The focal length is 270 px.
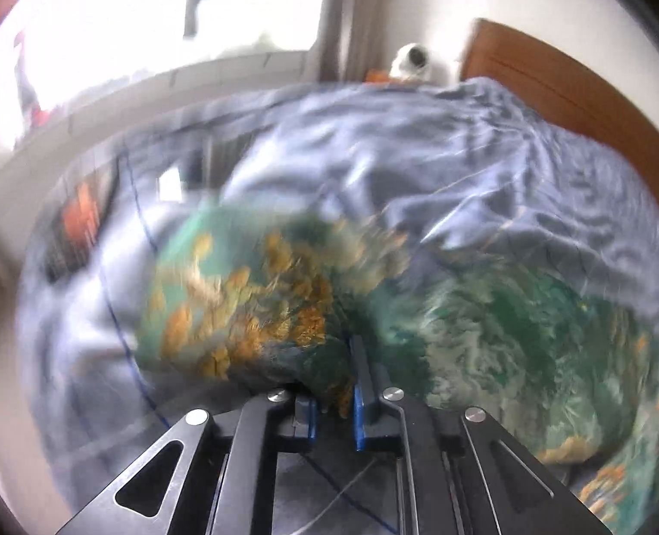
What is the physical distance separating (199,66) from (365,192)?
1.582 meters

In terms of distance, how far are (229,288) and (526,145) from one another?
2.944 ft

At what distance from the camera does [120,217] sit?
0.184 meters

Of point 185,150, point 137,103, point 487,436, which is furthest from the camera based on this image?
point 137,103

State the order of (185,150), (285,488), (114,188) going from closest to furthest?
(285,488) → (114,188) → (185,150)

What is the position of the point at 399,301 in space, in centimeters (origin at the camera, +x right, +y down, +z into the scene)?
(3.7, 1.8, 13.5)

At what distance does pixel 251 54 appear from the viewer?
1.194 meters

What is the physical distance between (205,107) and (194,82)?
1.230 meters

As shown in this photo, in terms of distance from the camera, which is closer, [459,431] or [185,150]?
[459,431]

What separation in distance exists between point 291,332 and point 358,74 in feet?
6.857

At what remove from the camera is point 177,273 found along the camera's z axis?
4.46 inches

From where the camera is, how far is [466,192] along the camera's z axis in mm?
245

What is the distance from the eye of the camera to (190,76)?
3.520 ft

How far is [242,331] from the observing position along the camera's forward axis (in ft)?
0.333

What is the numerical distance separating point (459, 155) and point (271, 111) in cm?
30.6

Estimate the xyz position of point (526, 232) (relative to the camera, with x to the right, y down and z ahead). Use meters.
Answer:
(0.200, -0.038, 0.216)

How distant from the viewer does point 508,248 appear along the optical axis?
0.684 ft

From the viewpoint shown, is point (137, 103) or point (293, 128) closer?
point (293, 128)

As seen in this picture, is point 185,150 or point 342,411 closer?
point 342,411

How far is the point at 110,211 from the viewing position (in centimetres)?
19.5

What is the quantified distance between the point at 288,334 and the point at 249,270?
1.34 inches

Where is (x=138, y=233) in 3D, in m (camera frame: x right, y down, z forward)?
(-0.148, -0.028, 0.167)

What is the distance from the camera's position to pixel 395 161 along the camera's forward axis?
282 millimetres
